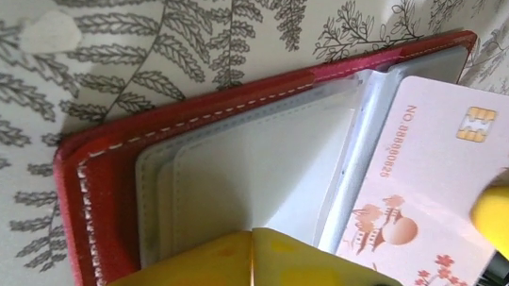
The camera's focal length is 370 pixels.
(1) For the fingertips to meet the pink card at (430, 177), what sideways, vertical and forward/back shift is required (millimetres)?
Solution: right 57 mm, up 3 mm and forward 26 mm
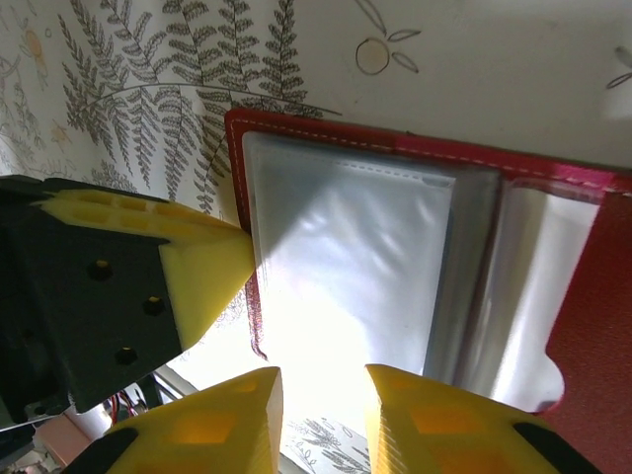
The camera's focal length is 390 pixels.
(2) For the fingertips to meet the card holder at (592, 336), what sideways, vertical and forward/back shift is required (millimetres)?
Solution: right 55 mm, up 20 mm and back 7 mm
